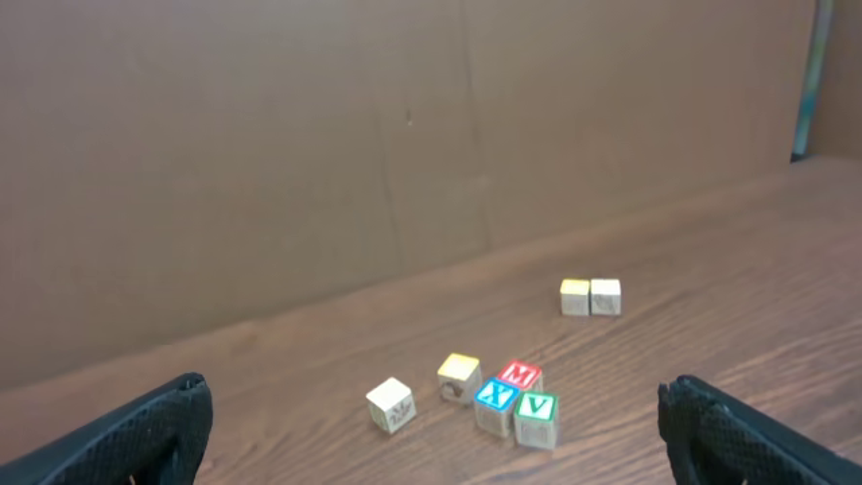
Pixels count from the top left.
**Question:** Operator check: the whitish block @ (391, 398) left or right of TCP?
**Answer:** left

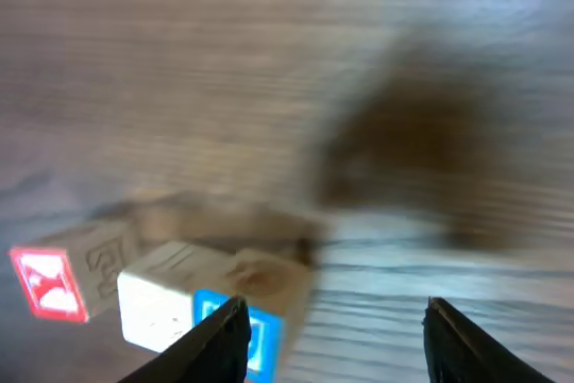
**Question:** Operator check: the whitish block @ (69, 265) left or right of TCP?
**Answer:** left

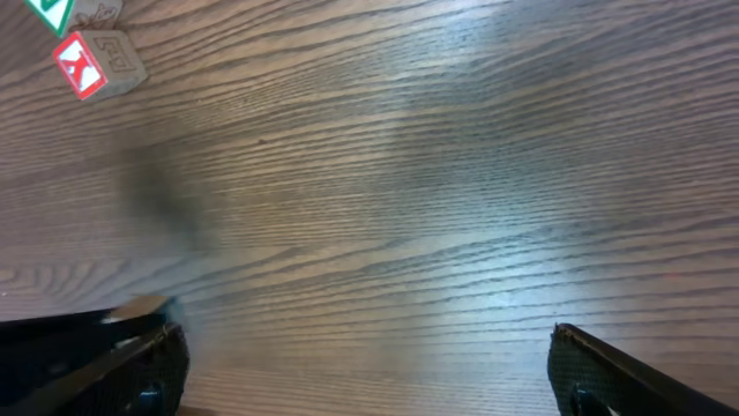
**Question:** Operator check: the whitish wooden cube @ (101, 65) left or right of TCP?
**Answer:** left

